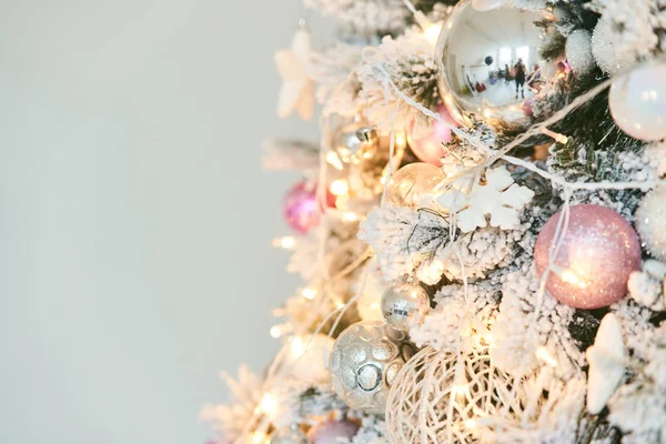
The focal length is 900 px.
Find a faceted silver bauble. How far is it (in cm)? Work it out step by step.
Pixel: (367, 364)
Endpoints: (350, 406), (384, 324)
Span in the image = √((384 - 350)² + (406 - 324)²) = 89 px
Actual span ≈ 7.8 cm
Distance from the camera = focal length × actual span / span in the image = 900 × 7.8 / 89 = 78.9 cm
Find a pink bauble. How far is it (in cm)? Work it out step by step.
Pixel: (589, 256)
Endpoints: (558, 300), (618, 214)
Span in the image = √((618 - 558)² + (300 - 214)²) = 105 px
Actual span ≈ 7.6 cm
Distance from the camera = focal length × actual span / span in the image = 900 × 7.6 / 105 = 65.1 cm
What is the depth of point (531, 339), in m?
0.665
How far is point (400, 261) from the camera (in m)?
0.730
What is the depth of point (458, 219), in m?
0.704
